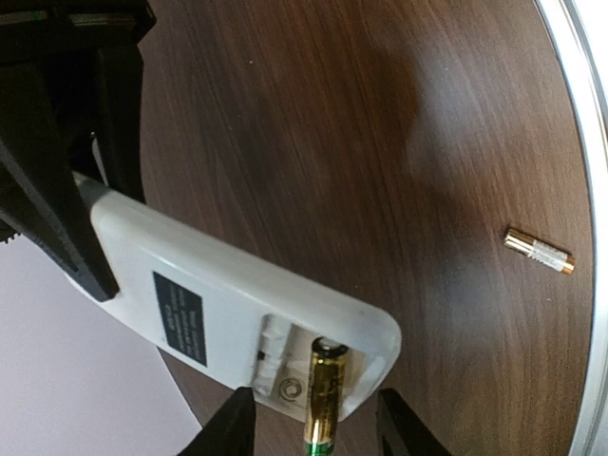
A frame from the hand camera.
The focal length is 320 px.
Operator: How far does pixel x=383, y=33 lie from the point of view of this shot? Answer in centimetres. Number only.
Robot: 15.9
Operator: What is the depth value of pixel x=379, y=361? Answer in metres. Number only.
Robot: 0.073
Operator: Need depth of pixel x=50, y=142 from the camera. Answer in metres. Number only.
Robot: 0.062
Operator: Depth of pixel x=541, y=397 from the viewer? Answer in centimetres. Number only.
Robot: 16.6
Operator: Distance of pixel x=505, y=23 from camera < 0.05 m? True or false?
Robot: False
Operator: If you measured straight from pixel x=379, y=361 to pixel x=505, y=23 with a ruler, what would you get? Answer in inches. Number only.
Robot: 6.7
